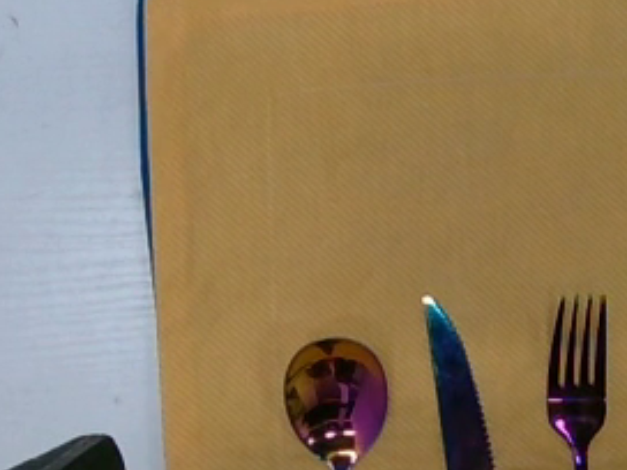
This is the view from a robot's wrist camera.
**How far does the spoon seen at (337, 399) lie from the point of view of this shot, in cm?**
About 33.7 cm.

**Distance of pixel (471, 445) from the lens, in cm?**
About 34.6 cm.

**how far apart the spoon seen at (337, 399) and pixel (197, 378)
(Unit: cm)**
About 5.8 cm.

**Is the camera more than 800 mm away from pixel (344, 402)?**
No.

